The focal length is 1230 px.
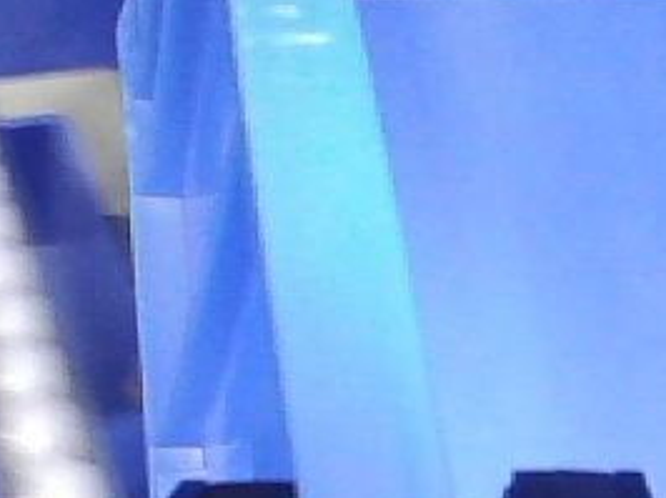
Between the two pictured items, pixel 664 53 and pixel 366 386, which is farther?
pixel 664 53

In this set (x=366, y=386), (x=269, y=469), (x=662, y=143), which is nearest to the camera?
(x=366, y=386)

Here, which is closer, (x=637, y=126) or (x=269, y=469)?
(x=269, y=469)

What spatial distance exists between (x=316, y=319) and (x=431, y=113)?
238 mm

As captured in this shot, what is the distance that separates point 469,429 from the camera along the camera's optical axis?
12.00 inches

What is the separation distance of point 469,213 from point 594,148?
0.05 metres

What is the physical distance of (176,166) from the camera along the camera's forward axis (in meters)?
0.26

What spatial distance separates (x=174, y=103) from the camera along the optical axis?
0.25m

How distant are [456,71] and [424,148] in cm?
2.9

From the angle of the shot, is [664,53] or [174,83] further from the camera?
[664,53]

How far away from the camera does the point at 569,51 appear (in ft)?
1.20

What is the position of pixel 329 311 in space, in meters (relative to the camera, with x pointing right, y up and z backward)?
(0.000, -0.006, -0.114)

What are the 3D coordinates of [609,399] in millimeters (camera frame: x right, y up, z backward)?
(70, -38, -312)

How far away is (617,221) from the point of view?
34.3 cm

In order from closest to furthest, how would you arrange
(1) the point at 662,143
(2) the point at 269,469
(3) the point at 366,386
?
1. (3) the point at 366,386
2. (2) the point at 269,469
3. (1) the point at 662,143

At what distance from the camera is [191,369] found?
23.9cm

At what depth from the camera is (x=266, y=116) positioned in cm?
12.7

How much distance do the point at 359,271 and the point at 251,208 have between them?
0.082 ft

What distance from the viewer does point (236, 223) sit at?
0.602 ft

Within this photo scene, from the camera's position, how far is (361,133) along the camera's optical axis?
0.430 ft

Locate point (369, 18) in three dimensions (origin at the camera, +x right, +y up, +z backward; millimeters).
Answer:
(10, 65, -348)

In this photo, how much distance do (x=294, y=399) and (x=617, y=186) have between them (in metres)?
0.26

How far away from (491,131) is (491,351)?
0.221 feet
